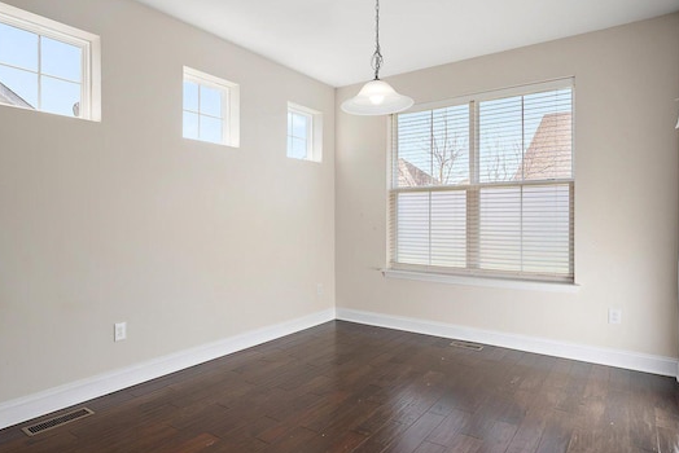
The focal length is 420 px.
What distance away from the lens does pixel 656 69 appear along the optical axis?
3330 mm

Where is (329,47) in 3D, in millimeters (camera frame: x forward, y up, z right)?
(3969, 1690, -91)

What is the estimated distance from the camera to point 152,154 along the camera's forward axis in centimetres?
327

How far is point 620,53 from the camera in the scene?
3.48m

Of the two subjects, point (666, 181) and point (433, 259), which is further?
point (433, 259)

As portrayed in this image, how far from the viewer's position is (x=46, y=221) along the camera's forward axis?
2.68 m

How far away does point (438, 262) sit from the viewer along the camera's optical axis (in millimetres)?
4534

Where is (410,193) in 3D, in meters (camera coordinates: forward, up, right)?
(4.73, 0.37, 0.79)

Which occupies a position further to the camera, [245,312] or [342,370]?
[245,312]

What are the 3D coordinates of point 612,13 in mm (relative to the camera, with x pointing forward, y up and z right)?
(3286, 1659, 2122)

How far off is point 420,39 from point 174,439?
361 centimetres

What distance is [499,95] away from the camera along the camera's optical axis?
4081mm

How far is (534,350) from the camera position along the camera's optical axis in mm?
3889

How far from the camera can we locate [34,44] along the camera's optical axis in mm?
2713

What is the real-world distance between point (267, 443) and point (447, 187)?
10.0 feet

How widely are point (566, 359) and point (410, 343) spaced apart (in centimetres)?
138

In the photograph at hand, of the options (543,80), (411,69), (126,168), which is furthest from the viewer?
(411,69)

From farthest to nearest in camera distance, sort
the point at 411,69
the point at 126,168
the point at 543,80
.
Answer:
the point at 411,69 → the point at 543,80 → the point at 126,168

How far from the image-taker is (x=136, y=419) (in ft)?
8.50

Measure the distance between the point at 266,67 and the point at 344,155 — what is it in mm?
1402

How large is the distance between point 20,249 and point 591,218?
13.9ft

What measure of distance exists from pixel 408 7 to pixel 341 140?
211cm
